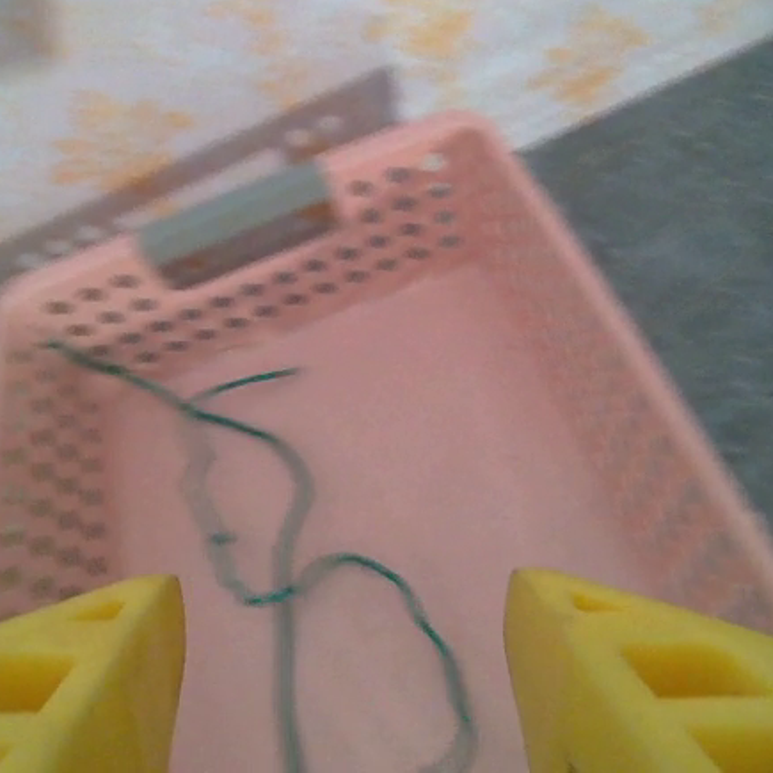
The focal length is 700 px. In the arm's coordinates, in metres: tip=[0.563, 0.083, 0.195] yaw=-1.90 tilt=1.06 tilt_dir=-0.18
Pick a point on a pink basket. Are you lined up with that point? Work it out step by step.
Pink basket: at (599, 382)
Where the gripper would land if lowered straight down: (470, 720)
Gap right in the image ≈ 0.056 m
Gap up in the image ≈ 0.091 m
Image right, in the arm's axes = (cos(yaw), sin(yaw)) = (cos(-1.90), sin(-1.90)) = (-0.323, -0.946)
Image up, in the arm's axes = (-sin(yaw), cos(yaw)) = (0.946, -0.323)
Move = gap right * image right + gap up * image up = 0.056 * (-0.323, -0.946) + 0.091 * (0.946, -0.323) = (0.068, -0.082) m
Target = tip + move = (0.563, 0.083) + (0.068, -0.082) = (0.631, 0.001) m
Length of the move = sqrt(0.068^2 + (-0.082)^2) = 0.107 m
Lined up (within 0.02 m)? 0.107 >= 0.02, so no
